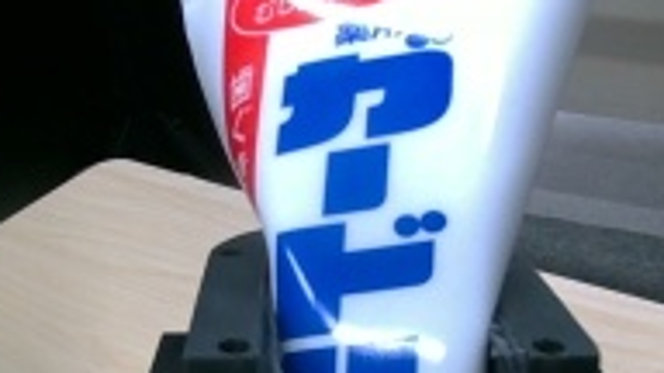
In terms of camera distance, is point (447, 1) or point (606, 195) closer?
point (447, 1)

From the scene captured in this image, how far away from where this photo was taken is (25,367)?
0.438m

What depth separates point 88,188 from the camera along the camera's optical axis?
24.38 inches

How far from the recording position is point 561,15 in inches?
3.22

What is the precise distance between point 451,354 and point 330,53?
3.5 centimetres

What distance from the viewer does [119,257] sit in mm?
528

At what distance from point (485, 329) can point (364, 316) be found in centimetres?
1.3

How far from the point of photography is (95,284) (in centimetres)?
50.1

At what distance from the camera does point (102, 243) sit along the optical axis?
54.5 centimetres

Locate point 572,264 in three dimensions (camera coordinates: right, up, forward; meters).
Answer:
(0.490, -0.162, 1.558)

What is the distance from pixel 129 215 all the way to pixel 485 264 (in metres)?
0.525

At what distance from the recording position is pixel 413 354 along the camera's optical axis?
81 millimetres

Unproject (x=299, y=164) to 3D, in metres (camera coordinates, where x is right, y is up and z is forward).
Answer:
(-0.004, 0.002, 0.083)

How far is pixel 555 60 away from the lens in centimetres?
8.2

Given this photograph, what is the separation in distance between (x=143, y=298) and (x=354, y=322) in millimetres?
425

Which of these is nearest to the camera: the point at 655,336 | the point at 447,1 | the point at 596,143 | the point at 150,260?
the point at 447,1

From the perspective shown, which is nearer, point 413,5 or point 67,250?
point 413,5

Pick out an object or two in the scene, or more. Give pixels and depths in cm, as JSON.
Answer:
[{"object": "tube", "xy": [375, 354], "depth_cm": 8.1}]
